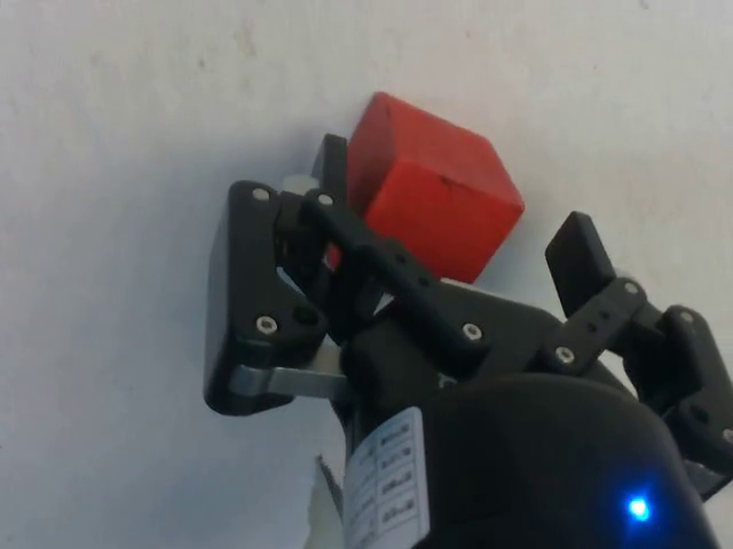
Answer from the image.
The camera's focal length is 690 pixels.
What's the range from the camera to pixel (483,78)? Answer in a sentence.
The distance from the camera to pixel (483,78) comes out to 24.6 cm.

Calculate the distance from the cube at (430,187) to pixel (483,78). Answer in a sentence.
In the real scene, the cube at (430,187) and pixel (483,78) are separated by 5.9 cm, point to point.

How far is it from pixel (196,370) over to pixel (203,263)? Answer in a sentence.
As the crow flies, pixel (196,370) to pixel (203,263) is 6.0 cm.

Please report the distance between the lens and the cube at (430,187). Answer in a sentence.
From the viewpoint of this photo, the cube at (430,187) is 21.2 cm away.

